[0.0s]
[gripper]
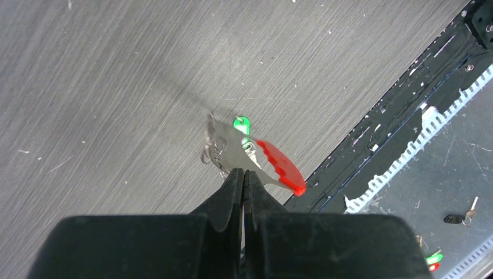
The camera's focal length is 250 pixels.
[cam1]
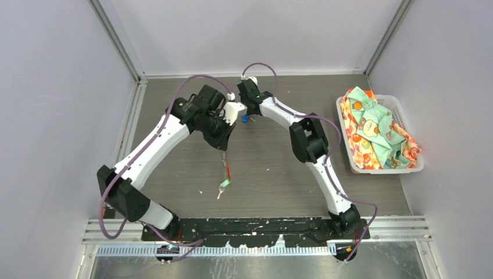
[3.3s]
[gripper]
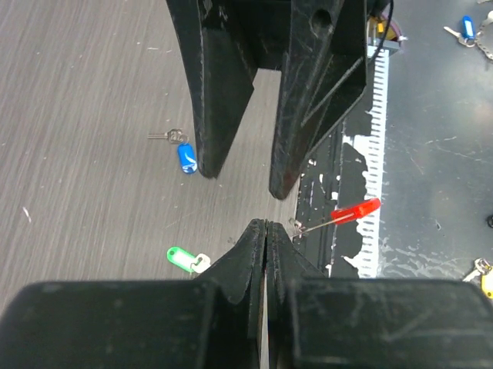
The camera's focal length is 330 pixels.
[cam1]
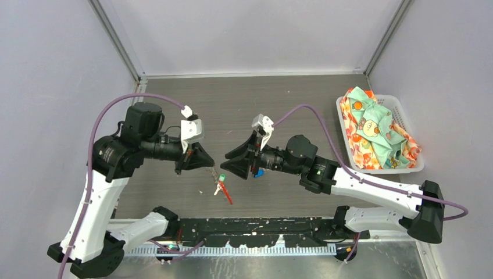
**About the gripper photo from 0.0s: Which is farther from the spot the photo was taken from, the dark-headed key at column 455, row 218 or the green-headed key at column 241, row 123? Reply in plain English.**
Comparing the dark-headed key at column 455, row 218 with the green-headed key at column 241, row 123, the object at greater depth is the dark-headed key.

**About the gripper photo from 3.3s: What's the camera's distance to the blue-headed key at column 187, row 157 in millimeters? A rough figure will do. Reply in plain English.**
The blue-headed key at column 187, row 157 appears at a camera distance of 503 millimetres.

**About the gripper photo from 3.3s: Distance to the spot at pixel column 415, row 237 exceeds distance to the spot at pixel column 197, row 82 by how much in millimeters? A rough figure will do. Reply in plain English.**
How much farther the spot at pixel column 415, row 237 is than the spot at pixel column 197, row 82 from the camera: 325 millimetres.

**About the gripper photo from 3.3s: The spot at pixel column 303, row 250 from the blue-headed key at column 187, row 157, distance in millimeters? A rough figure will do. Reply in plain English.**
The segment joining the spot at pixel column 303, row 250 and the blue-headed key at column 187, row 157 has a length of 219 millimetres.

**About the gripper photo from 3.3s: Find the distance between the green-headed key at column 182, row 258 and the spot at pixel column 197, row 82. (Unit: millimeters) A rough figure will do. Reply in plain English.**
The green-headed key at column 182, row 258 and the spot at pixel column 197, row 82 are 347 millimetres apart.

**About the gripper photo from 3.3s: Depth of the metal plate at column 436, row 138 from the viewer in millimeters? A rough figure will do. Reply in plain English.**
The image puts the metal plate at column 436, row 138 at a depth of 527 millimetres.

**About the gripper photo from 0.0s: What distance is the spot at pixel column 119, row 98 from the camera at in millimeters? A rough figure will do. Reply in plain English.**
The distance between the camera and the spot at pixel column 119, row 98 comes out to 296 millimetres.

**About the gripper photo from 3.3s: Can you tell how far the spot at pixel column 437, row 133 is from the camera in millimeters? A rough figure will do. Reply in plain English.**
Looking through the camera, the spot at pixel column 437, row 133 is about 529 millimetres away.

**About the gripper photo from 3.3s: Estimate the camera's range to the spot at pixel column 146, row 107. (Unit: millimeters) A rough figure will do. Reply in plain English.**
The distance between the lens and the spot at pixel column 146, row 107 is 525 millimetres.

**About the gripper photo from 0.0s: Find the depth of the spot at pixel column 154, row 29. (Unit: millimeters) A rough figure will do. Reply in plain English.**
In camera coordinates, the spot at pixel column 154, row 29 has a depth of 276 millimetres.

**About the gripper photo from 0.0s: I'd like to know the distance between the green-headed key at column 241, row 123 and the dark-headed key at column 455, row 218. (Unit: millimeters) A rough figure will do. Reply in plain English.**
Taking depth into account, the green-headed key at column 241, row 123 and the dark-headed key at column 455, row 218 are 479 millimetres apart.

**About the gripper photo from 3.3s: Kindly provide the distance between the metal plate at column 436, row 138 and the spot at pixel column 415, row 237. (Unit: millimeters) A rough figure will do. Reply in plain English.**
The Euclidean distance from the metal plate at column 436, row 138 to the spot at pixel column 415, row 237 measures 172 millimetres.

